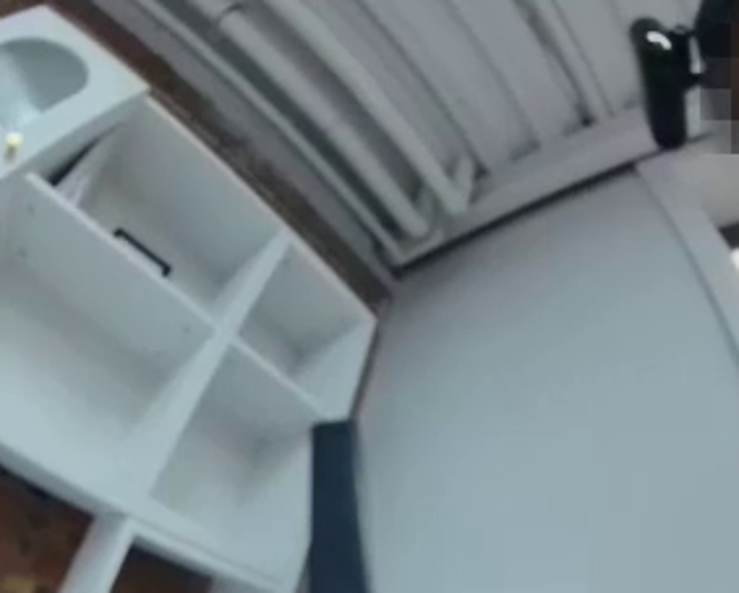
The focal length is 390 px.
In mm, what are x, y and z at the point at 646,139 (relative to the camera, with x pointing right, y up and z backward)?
(986, 624, -1334)

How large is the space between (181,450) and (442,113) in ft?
5.172

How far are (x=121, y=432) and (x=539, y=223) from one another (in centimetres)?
154.0

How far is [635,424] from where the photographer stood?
0.730 m

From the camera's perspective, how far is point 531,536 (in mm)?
671

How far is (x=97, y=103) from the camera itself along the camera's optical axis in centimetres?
60.9

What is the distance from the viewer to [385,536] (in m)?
0.873

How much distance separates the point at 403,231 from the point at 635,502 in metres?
1.255

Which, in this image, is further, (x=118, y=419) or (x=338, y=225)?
(x=338, y=225)

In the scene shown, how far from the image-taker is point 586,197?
58.07 inches

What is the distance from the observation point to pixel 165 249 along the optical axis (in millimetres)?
879

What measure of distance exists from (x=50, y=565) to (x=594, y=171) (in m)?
1.968

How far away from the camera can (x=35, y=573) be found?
434mm

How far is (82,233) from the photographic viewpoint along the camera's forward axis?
0.537 meters

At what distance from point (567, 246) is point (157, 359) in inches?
50.36

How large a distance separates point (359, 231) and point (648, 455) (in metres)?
1.341

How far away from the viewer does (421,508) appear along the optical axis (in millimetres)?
884

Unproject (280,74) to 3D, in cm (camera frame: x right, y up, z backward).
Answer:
(-26.2, 71.0, -123.3)

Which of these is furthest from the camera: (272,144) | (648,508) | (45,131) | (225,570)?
(272,144)

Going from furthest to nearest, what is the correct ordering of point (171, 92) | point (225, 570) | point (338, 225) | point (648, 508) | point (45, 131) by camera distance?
point (338, 225) → point (171, 92) → point (648, 508) → point (45, 131) → point (225, 570)

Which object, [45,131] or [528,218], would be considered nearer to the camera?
[45,131]

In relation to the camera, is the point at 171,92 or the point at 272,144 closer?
the point at 171,92

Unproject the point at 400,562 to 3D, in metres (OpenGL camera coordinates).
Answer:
(0.086, -0.623, -0.787)
